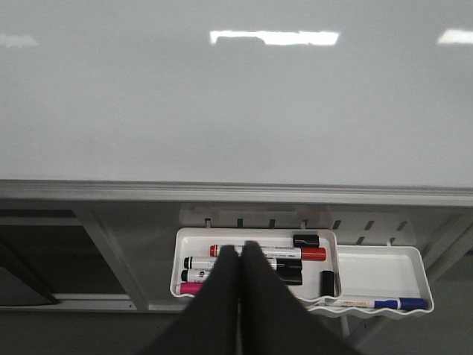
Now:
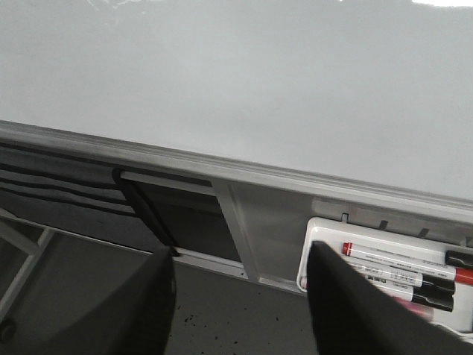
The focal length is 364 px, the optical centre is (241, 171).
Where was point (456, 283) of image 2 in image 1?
[303, 260]
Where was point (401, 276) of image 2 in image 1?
hidden
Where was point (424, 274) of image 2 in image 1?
[277, 258]
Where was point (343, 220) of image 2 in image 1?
[207, 225]
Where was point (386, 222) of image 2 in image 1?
[241, 220]
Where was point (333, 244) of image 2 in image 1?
[202, 249]
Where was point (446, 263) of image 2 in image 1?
[294, 246]
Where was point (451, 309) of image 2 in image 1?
[301, 283]
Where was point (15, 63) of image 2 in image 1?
out of view
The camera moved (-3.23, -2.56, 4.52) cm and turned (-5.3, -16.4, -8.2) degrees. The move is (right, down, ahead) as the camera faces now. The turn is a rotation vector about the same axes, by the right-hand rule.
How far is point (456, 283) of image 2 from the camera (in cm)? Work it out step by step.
Match in image 1: (303, 260)
Lens distortion: small
Corrected for the turn = (303, 260) rotated by (5.3, 16.4, 8.2) degrees = (404, 248)
Parallax in x = 404 - 456 = -52 px
Pixels from centre = 404 - 241 = 163 px
Depth = (focal length * move right - pixels from centre * move ahead) / parallax = (364 * (-3.23) - 163 * 4.52) / (-52) = (-1175.72 - 736.76) / (-52) = -1912.48 / (-52) = 36.8 cm
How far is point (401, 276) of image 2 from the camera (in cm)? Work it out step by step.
Match in image 1: hidden, so can't triangulate
Depth ≈ 38.0 cm
